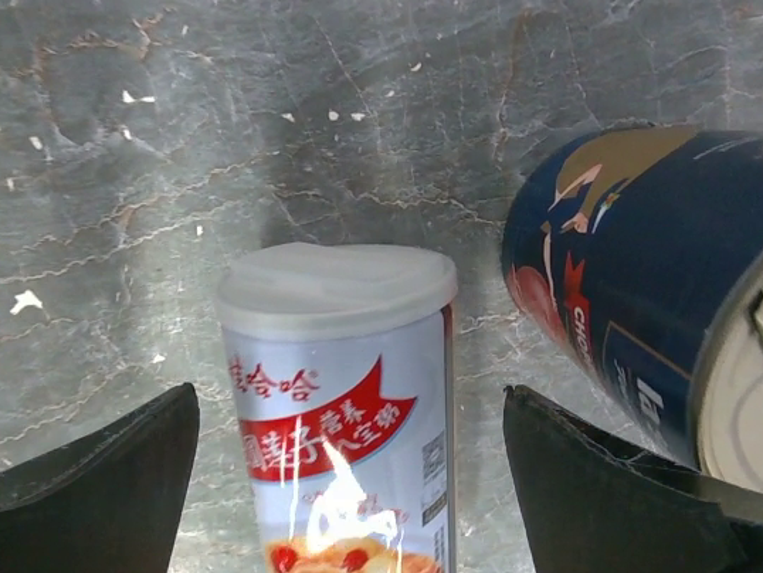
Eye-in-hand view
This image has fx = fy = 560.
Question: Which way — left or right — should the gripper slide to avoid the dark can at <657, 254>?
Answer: left

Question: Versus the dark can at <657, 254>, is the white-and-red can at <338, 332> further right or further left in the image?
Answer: left

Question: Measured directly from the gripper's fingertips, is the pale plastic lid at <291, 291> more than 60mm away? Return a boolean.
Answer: false

